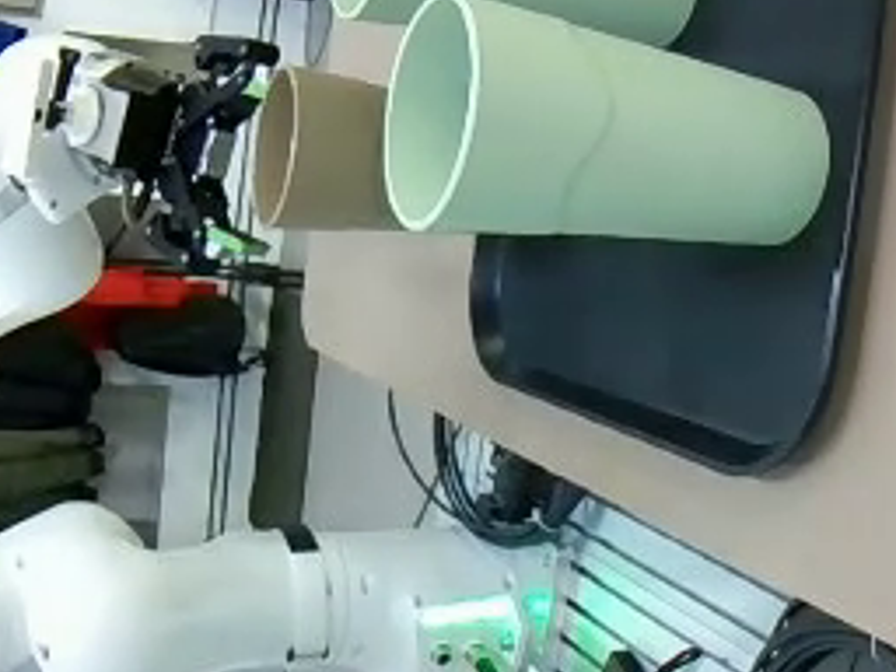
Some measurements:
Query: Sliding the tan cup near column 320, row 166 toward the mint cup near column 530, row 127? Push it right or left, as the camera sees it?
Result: right
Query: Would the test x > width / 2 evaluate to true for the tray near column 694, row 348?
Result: yes
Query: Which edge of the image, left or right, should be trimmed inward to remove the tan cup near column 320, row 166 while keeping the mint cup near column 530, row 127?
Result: left
